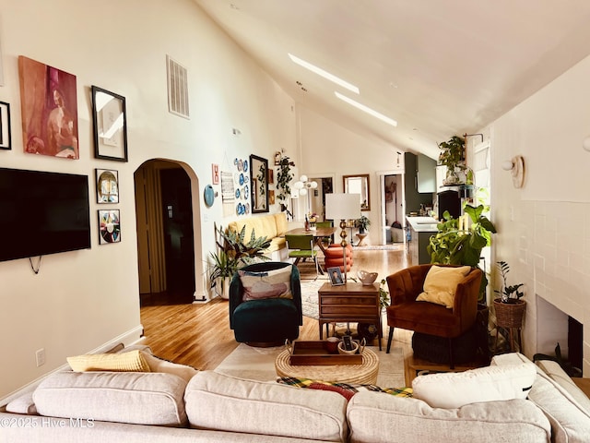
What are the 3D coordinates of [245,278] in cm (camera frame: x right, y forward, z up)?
(-51, 426, -59)

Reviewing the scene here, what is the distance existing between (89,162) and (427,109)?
386 centimetres

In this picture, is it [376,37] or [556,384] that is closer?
[556,384]

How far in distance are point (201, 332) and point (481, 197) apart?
11.7 ft

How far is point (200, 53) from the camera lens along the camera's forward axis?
6.28m

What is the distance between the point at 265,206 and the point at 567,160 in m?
6.97

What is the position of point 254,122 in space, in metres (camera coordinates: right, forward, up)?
(-0.85, 8.69, 2.09)

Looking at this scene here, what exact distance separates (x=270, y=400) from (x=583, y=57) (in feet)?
7.74

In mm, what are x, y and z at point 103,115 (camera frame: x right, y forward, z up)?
(-1873, 4027, 1033)

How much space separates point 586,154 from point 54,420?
283cm

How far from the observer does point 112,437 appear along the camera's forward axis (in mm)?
1404

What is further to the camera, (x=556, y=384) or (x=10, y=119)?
(x=10, y=119)

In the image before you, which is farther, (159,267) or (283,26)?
(159,267)

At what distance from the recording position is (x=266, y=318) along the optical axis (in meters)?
4.02

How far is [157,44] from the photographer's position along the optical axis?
507 centimetres

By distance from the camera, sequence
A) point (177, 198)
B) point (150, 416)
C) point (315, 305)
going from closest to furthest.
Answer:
point (150, 416)
point (315, 305)
point (177, 198)

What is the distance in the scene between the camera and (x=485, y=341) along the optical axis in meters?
3.72

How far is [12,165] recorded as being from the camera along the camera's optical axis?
3.03 meters

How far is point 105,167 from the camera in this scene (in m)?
4.07

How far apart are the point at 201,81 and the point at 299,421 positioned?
587cm

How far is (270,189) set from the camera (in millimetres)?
9594

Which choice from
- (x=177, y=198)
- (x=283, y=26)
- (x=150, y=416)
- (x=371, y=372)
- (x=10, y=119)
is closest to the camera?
(x=150, y=416)

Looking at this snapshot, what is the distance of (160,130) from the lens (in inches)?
201
